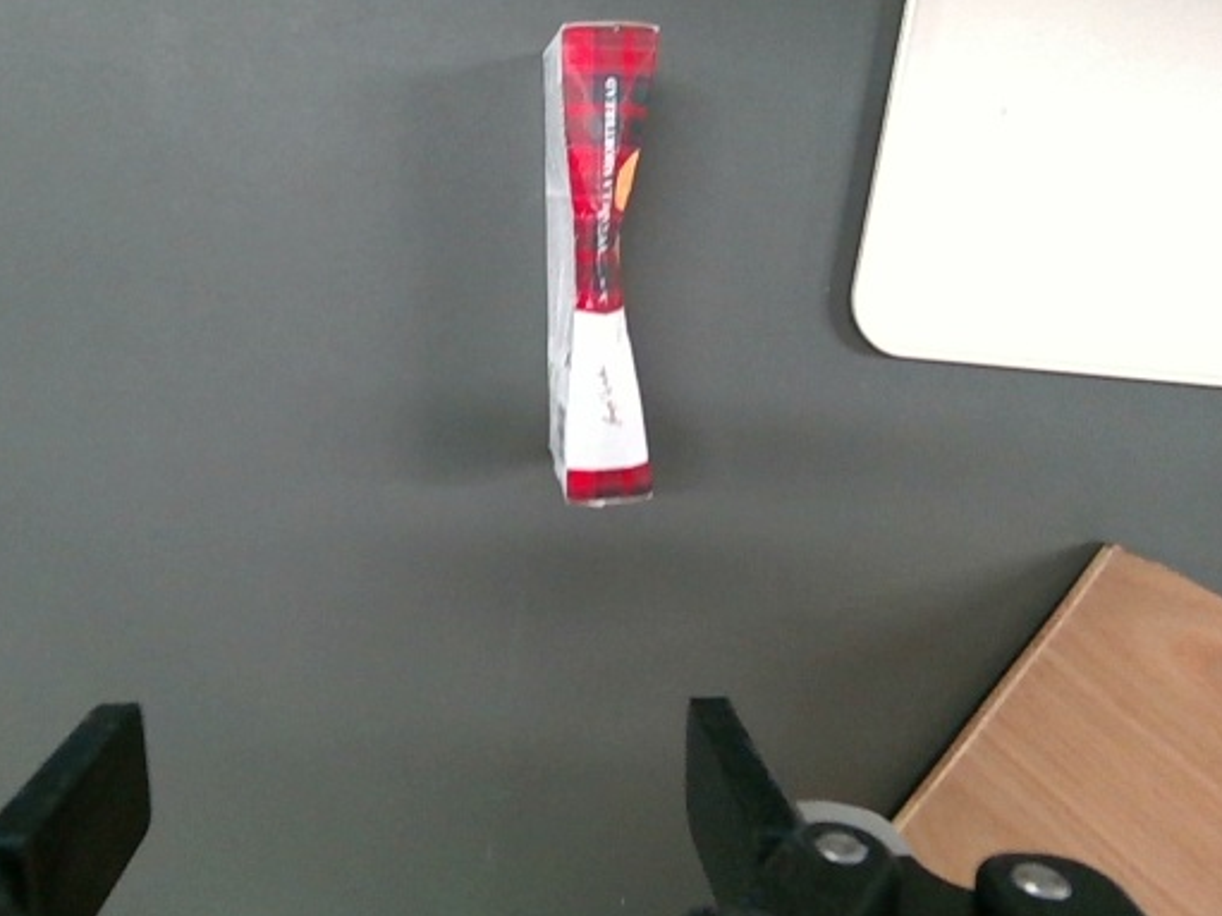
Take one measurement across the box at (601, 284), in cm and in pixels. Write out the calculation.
True size ≈ 21.6 cm
Endpoints: (601, 22), (601, 503)
Size in pixels = 503 - 22 = 481 px
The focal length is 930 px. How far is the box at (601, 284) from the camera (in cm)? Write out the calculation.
Distance from the camera = focal length × true size / size in pixels = 930 × 21.6 / 481 = 41.8 cm
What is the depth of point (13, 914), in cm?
8.8
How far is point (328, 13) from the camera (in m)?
0.474
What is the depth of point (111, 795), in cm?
13.4
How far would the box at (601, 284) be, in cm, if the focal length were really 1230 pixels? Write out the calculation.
Distance from the camera = focal length × true size / size in pixels = 1230 × 21.6 / 481 = 55.2 cm
